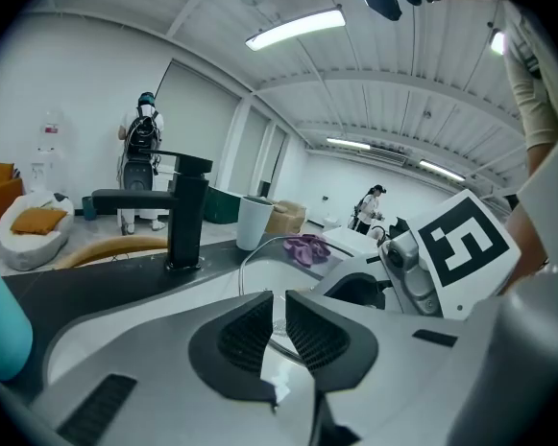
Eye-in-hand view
<question>Distance of the spot at pixel (179,269) from the lens? Use cm. Roughly is fine.</question>
<answer>21 cm</answer>
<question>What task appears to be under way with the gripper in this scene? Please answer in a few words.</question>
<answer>Working at a sink</answer>
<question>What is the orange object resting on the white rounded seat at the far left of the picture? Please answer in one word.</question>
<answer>Pillow</answer>
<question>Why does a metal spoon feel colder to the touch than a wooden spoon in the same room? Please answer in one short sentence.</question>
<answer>Metal conducts heat away from the hand faster than wood does.</answer>
<question>Depth to the black faucet at (186,216), please. Use cm. Roughly is fine.</question>
<answer>18 cm</answer>
<question>Where along the depth axis is the spot at pixel (347,218), counting from the camera? Use cm. Roughly is fine.</question>
<answer>459 cm</answer>
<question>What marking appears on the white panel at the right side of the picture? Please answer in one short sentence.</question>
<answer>The panel bears a black and white square marker with a blocky pattern.</answer>
